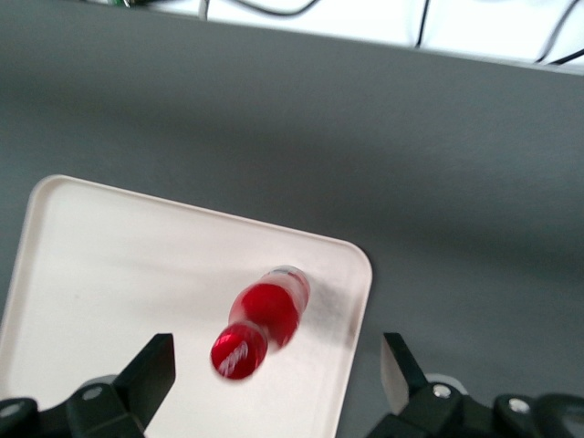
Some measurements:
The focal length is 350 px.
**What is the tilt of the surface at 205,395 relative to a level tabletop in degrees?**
1°

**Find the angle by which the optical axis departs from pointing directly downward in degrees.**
6°

